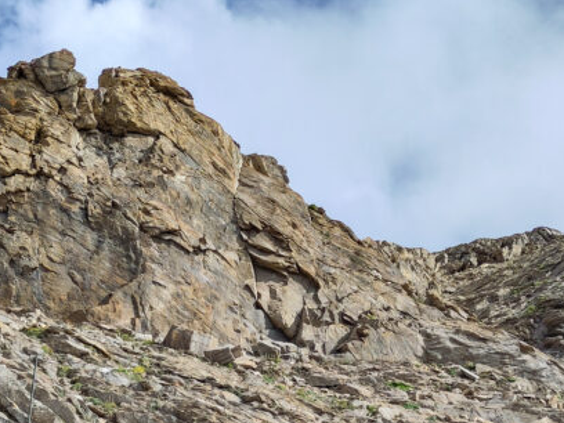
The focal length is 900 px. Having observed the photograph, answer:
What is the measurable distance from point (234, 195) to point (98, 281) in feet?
28.9

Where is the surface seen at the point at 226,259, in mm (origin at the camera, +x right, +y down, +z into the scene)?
(-2104, 1802, 33529)

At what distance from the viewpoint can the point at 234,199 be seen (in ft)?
119

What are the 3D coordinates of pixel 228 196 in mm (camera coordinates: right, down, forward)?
(-2137, -563, 35970)

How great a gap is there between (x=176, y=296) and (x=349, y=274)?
10.8 meters

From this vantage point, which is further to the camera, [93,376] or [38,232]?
[38,232]

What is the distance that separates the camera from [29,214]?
29.4 meters

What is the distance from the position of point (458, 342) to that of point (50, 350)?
1935 cm

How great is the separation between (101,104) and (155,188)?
14.1 feet

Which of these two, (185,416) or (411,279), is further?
(411,279)

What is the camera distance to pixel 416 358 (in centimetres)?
3590

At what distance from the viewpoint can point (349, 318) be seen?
119ft

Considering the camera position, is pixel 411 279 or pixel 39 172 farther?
pixel 411 279

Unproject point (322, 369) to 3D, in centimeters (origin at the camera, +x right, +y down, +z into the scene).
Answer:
(139, 539, 3021)

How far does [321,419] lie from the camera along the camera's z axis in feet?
77.6

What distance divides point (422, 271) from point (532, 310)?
19.4 feet

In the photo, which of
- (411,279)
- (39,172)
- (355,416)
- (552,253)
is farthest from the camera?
(552,253)

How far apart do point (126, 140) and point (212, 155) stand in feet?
13.6

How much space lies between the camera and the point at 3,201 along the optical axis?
96.8 feet

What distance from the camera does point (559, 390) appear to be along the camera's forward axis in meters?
33.8

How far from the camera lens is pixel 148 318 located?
2909 centimetres

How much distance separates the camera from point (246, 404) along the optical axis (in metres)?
23.0

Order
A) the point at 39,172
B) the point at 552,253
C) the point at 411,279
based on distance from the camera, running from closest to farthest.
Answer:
1. the point at 39,172
2. the point at 411,279
3. the point at 552,253
